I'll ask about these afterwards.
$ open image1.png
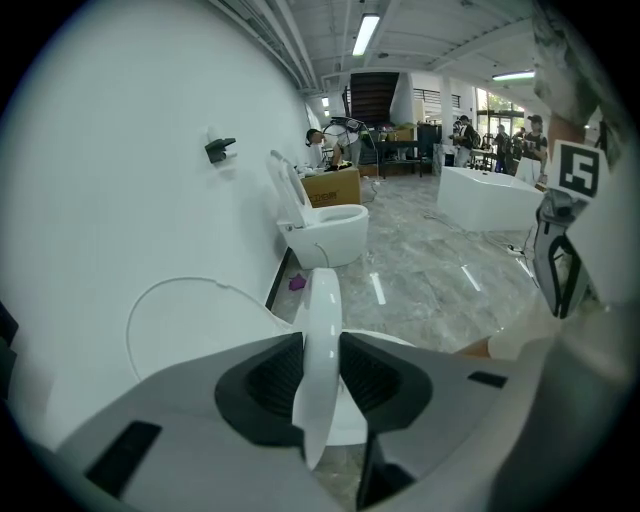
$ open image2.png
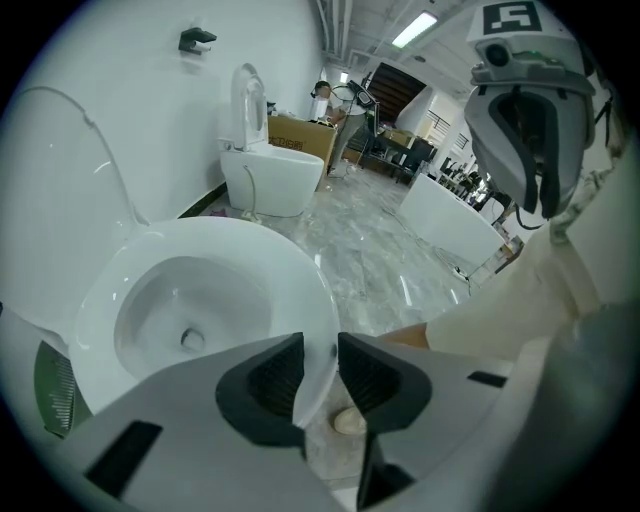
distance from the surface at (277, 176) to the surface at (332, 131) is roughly 86 cm
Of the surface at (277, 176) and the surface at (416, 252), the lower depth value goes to the surface at (277, 176).
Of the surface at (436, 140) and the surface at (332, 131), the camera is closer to the surface at (332, 131).
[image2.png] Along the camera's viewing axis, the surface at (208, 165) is 89 cm out.
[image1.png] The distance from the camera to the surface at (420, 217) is 183 cm.
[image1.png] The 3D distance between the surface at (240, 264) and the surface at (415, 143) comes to 473 cm.
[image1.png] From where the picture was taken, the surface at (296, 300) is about 123 cm away.
